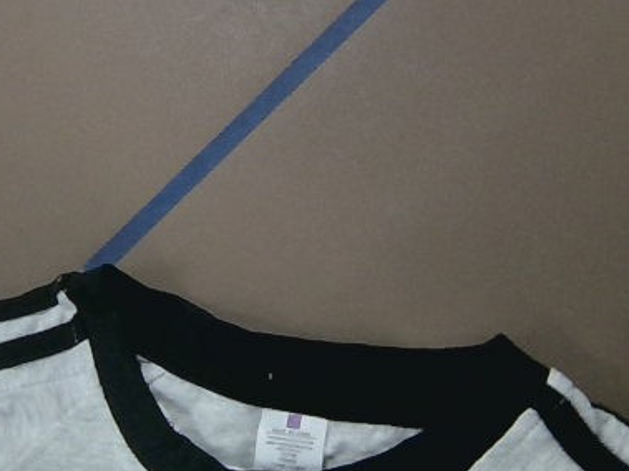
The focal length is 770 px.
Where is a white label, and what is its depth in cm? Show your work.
Pixel: (292, 437)
Endpoints: (258, 438), (324, 445)
Size in the image = √((324 - 258)² + (445 - 438)²) = 66 px
Actual size ≈ 2.5 cm
Depth = focal length · actual size / size in the image = 770 · 2.5 / 66 = 29.2 cm
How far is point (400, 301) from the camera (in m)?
0.29
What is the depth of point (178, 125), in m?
0.33
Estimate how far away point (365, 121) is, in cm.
31.3
